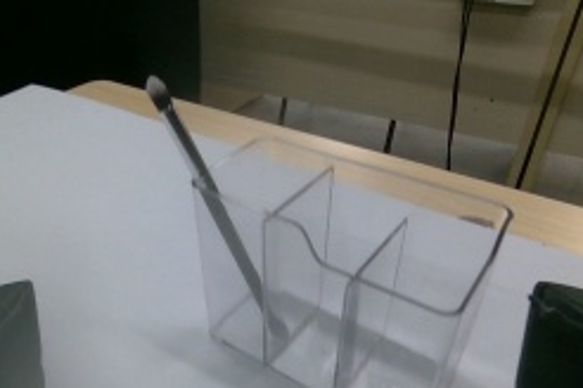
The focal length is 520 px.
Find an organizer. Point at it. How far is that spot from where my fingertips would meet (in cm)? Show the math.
Where the fingertips would meet: pixel (274, 296), depth ≈ 11.2 cm
Organizer: pixel (361, 273), depth ≈ 21.4 cm
Forward = object depth - fingertip depth = 21.4 - 11.2 = 10.2 cm
Right of the fingertips ≈ 4.4 cm
Down from the fingertips ≈ -0.4 cm
Straight-line distance = √(forward² + right² + down²) = √(10.2² + 4.4² + (-0.4)²) = 11.1 cm
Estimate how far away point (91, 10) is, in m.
1.125
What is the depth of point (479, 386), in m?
0.261
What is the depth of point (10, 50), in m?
1.012
